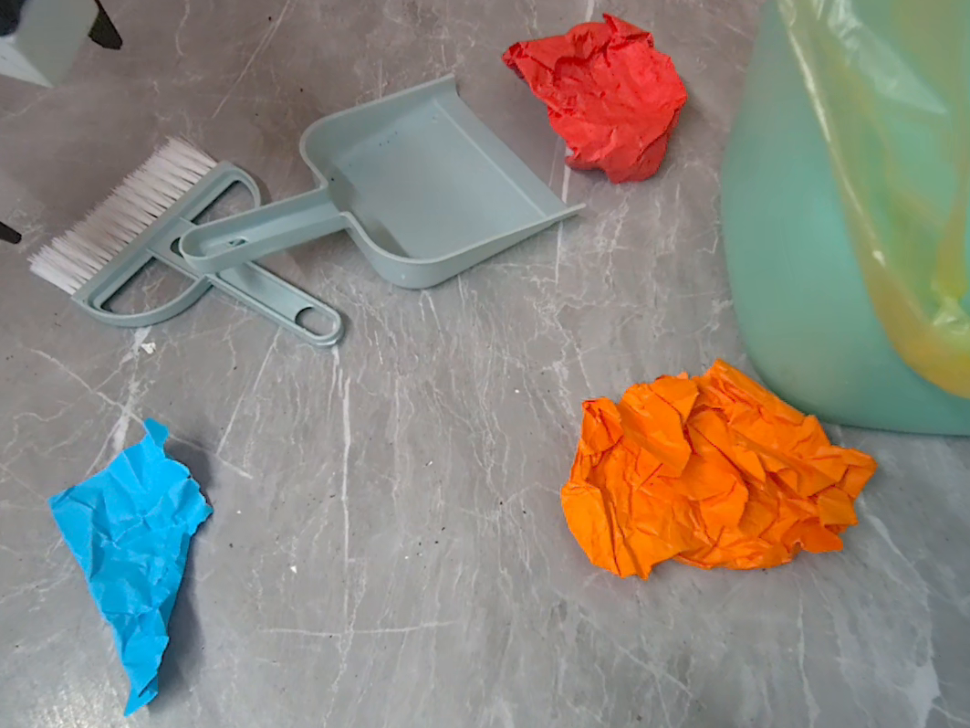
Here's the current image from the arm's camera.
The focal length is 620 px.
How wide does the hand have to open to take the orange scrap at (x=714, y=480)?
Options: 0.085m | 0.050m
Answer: 0.085m
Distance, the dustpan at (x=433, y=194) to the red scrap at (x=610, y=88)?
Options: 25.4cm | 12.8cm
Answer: 12.8cm
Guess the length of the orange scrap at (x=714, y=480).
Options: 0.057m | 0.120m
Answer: 0.120m
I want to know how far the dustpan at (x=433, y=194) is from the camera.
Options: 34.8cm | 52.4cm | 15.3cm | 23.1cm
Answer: 34.8cm
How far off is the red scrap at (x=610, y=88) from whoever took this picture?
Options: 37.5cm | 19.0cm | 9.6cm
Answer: 37.5cm
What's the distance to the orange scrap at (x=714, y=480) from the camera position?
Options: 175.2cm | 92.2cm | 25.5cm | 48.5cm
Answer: 25.5cm
